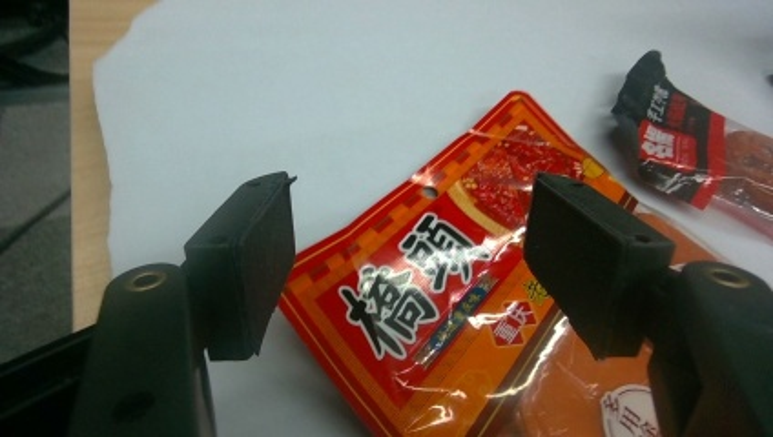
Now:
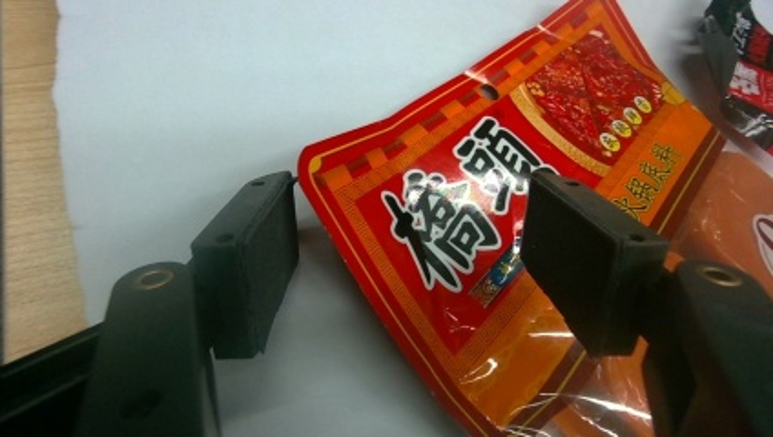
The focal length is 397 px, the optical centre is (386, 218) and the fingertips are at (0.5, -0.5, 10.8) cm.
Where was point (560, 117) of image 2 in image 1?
[490, 204]
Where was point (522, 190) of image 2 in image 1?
[457, 269]
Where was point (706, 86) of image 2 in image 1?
[626, 156]
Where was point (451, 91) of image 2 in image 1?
[398, 197]
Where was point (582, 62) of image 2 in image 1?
[510, 154]
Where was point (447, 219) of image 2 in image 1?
[394, 301]
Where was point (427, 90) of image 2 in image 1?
[379, 198]
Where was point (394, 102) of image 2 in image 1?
[351, 213]
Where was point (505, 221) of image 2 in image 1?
[442, 297]
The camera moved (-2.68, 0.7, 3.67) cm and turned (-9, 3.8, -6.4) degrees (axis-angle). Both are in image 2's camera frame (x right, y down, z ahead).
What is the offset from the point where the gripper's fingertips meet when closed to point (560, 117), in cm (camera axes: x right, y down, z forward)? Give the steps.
In image 1: (490, 204)
Lens distortion: small
With the camera's turn undone = (490, 204) rotated by (9, -3.8, 6.4) degrees = (468, 152)
Disparity in x = 468 - 560 = -92 px
Pixels from centre = 468 - 386 = 82 px
Depth = (focal length * move right - pixels from centre * move ahead) / disparity = (397 * (-2.68) - 82 * 3.67) / (-92) = (-1063.96 - 300.94) / (-92) = -1364.9 / (-92) = 14.8 cm
Right of the camera = (x - centre x) * depth / focal length = (560 - 386) * 14.8 / 397 = 6.5 cm
Down from the camera = (y - centre y) * depth / focal length = (117 - 218) * 14.8 / 397 = -3.8 cm
Offset = (right, down, depth) - fingertips = (6.5, -3.8, 14.8) - (0.5, -0.5, 10.8) = (6.0, -3.3, 4.0) cm
Between the fingers? no
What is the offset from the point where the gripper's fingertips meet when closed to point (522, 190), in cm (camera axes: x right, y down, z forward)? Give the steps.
In image 1: (457, 269)
Lens distortion: small
With the camera's turn undone = (457, 269) rotated by (9, -3.8, 6.4) degrees = (427, 212)
Disparity in x = 427 - 522 = -95 px
Pixels from centre = 427 - 386 = 41 px
Depth = (focal length * move right - pixels from centre * move ahead) / disparity = (397 * (-2.68) - 41 * 3.67) / (-95) = (-1063.96 - 150.47) / (-95) = -1214.43 / (-95) = 12.8 cm
Right of the camera = (x - centre x) * depth / focal length = (522 - 386) * 12.8 / 397 = 4.4 cm
Down from the camera = (y - centre y) * depth / focal length = (190 - 218) * 12.8 / 397 = -0.9 cm
Offset = (right, down, depth) - fingertips = (4.4, -0.9, 12.8) - (0.5, -0.5, 10.8) = (3.9, -0.4, 2.0) cm
Between the fingers? no
